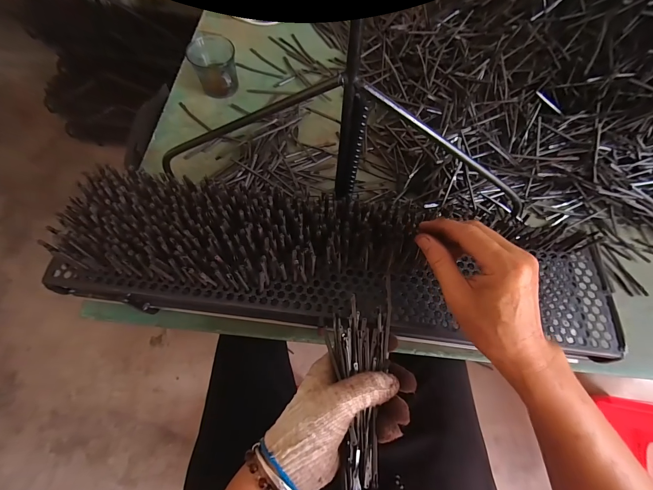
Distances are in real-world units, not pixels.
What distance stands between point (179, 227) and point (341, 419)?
23.4 cm

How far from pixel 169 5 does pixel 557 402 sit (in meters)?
1.493

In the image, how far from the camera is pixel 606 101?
47.4 cm

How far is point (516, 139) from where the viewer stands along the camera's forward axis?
48.5 cm

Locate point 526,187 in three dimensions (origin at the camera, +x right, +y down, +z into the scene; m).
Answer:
(0.310, -0.088, 0.460)

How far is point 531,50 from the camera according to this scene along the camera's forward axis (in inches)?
18.85

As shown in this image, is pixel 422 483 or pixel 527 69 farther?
pixel 527 69

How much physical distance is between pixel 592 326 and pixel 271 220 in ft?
1.165

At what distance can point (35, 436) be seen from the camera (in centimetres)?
84.0

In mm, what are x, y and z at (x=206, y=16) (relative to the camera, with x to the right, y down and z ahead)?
(-254, -486, 632)

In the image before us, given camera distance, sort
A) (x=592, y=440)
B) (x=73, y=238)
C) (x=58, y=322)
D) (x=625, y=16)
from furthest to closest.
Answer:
(x=58, y=322)
(x=625, y=16)
(x=73, y=238)
(x=592, y=440)

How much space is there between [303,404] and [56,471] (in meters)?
1.028

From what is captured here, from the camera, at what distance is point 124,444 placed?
837 mm

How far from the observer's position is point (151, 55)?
1088 mm

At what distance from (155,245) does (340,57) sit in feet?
1.681

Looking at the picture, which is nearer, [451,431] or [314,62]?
[451,431]

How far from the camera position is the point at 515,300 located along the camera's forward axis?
8.30 inches

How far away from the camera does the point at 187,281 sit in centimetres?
31.8

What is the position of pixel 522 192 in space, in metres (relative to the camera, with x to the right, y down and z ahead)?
(0.304, -0.082, 0.463)

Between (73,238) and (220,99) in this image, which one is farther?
(220,99)

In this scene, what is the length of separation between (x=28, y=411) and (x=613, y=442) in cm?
133.1

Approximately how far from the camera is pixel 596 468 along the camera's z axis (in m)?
0.205

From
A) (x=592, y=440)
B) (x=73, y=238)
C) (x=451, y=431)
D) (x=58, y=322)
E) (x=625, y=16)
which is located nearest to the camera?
(x=592, y=440)
